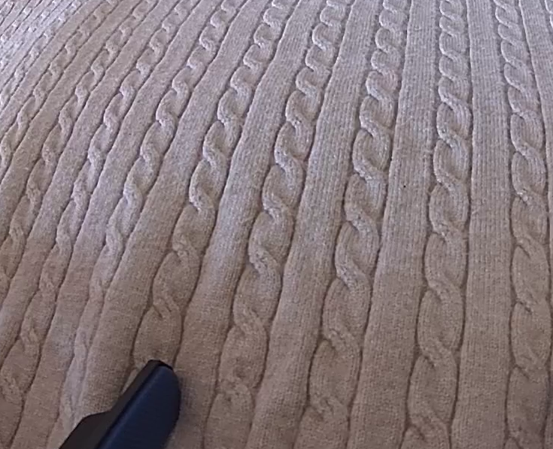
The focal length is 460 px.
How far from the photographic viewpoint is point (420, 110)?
14.2 centimetres

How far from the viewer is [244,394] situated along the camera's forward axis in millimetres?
102

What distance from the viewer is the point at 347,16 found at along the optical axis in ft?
0.61

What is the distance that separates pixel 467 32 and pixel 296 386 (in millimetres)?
153

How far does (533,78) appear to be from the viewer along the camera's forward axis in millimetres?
144

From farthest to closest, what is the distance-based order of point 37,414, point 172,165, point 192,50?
point 192,50 → point 172,165 → point 37,414

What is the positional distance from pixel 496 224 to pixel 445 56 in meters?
0.08

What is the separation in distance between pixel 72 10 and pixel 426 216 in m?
0.25

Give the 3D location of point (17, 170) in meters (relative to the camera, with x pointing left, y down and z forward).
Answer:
(0.105, -0.022, 0.163)

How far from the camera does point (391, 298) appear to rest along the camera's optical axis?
0.351 feet

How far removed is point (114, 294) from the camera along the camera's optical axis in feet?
0.40

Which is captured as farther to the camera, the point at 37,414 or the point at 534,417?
the point at 37,414

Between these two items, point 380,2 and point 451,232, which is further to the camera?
point 380,2

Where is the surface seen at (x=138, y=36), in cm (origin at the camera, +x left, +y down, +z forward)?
(7.1, -9.0, 20.6)

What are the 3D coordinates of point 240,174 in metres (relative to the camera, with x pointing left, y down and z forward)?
(0.011, -0.015, 0.138)

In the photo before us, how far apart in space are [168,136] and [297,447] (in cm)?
10.8

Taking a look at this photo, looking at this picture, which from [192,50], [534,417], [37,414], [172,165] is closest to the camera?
[534,417]

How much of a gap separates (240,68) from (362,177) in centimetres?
7.5

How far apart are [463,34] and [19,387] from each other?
20.1cm

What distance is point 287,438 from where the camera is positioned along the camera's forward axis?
0.09 m

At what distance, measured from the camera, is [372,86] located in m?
0.15

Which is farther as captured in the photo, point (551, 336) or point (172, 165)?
point (172, 165)

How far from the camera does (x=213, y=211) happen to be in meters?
0.13
